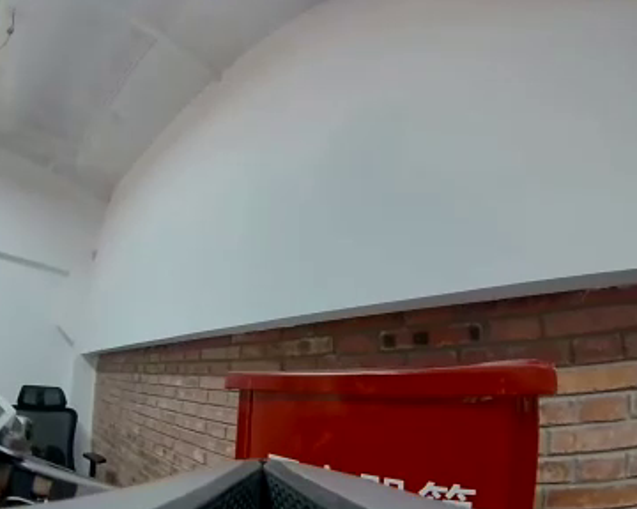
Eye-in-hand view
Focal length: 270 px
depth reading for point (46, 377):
130 cm
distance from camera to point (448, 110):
67 cm
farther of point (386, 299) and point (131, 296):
point (131, 296)
